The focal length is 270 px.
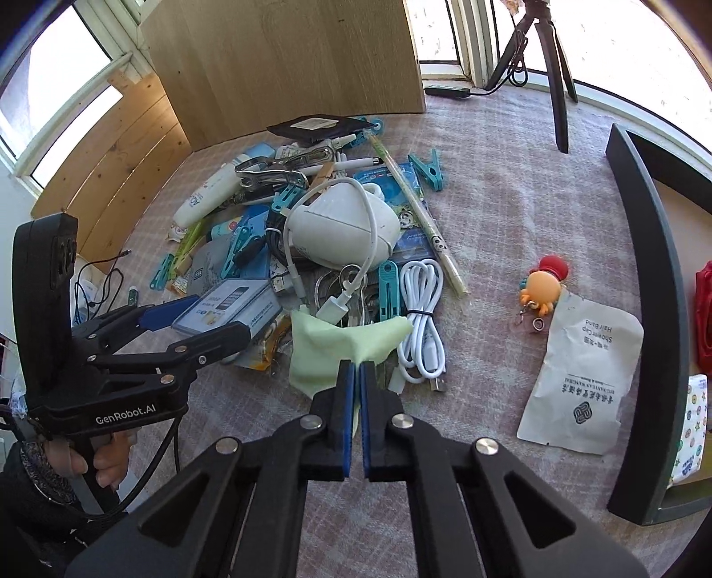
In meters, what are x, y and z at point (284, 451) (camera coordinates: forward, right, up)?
(0.064, -0.020, -0.043)

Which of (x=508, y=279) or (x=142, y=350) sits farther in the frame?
(x=142, y=350)

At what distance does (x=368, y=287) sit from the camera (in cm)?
17.5

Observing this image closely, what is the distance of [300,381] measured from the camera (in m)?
0.149

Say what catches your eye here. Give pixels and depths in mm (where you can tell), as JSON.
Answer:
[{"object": "white adaptor", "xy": [343, 222], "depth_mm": 160}, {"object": "white cable", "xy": [423, 311]}, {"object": "black-walled container", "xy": [645, 222]}, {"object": "pale green cloth", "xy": [338, 347], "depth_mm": 134}, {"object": "tripod", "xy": [556, 67]}, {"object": "shower cap sachet", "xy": [583, 369], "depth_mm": 119}]

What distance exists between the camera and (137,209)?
0.448 metres

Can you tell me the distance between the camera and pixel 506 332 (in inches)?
6.17

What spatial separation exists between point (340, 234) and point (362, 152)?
0.175m

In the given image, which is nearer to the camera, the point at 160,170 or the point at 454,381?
the point at 454,381

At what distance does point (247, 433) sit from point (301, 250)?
14.3 centimetres

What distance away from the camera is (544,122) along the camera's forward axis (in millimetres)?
229

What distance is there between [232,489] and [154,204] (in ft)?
2.078

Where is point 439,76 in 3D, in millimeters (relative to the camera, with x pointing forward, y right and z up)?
(323, 134, 356)

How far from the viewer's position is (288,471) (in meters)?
0.058

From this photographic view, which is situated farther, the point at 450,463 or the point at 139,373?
the point at 139,373

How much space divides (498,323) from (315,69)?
0.389 meters

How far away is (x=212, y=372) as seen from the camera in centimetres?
21.2

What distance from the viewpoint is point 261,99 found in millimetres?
352
